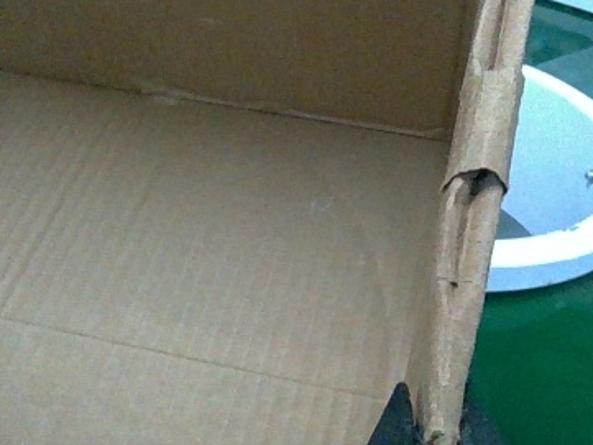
Operator: Which of the point at (x=13, y=169) and the point at (x=533, y=293) is at the front, depth-wise? Answer in a sentence.
Robot: Of the point at (x=13, y=169) and the point at (x=533, y=293), the lower depth value goes to the point at (x=13, y=169).
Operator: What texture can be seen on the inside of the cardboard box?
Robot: faint parallel ridges
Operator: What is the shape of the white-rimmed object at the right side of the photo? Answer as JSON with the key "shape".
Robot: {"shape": "round"}
Operator: Identify the one closer to the camera: the point at (x=220, y=87) or the point at (x=472, y=224). Answer in a sentence.
Robot: Weighing the point at (x=220, y=87) against the point at (x=472, y=224) for camera distance, the nearer is the point at (x=472, y=224).
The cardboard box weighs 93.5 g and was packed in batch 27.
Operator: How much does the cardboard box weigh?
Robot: 93.5 g
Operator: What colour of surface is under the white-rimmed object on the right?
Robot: a green surface
Operator: Is the point at (x=173, y=293) located more distant from the camera compared to the point at (x=5, y=125)? Reply YES or NO.
Robot: NO
Operator: Tell me the distance between the camera and the box located at (x=127, y=253). Answer in a sentence.
Robot: The box located at (x=127, y=253) lies at roughly 322 millimetres from the camera.
